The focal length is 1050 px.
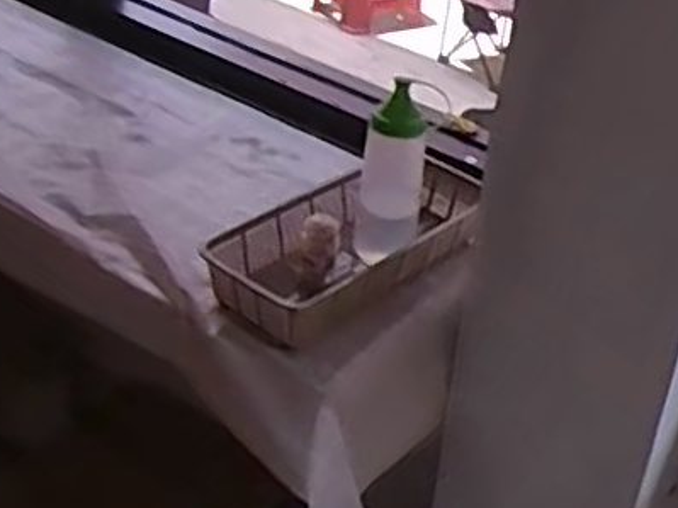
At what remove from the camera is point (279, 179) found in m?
1.322

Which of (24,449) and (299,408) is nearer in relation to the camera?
(299,408)

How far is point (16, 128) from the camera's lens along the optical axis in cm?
135.8

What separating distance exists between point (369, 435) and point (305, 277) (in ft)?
0.592

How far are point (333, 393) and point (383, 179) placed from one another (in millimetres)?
260

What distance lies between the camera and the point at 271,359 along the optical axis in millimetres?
1060

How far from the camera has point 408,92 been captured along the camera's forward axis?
109.4cm

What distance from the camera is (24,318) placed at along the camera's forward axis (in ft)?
5.751

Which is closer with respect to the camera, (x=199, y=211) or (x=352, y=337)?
(x=352, y=337)

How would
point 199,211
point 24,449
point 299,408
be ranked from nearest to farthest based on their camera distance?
point 299,408 < point 199,211 < point 24,449

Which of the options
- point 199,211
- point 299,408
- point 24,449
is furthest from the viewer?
point 24,449

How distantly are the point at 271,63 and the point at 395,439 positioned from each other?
4.106 feet

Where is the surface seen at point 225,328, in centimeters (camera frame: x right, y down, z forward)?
(-11.3, 7.3, 107.2)

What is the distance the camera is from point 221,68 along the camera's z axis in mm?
2193

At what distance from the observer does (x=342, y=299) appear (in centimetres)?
105.8

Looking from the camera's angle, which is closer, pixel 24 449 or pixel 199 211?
pixel 199 211

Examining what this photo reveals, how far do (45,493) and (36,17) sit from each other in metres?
0.753

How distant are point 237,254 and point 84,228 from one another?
0.198 metres

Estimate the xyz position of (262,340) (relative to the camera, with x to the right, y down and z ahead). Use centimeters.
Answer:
(-7.5, 8.4, 105.3)

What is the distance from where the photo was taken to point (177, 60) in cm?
211.6

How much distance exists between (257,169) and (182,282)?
326 mm

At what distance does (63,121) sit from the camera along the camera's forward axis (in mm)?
1378

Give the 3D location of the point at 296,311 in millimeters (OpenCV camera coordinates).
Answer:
(-40, 55, 1029)
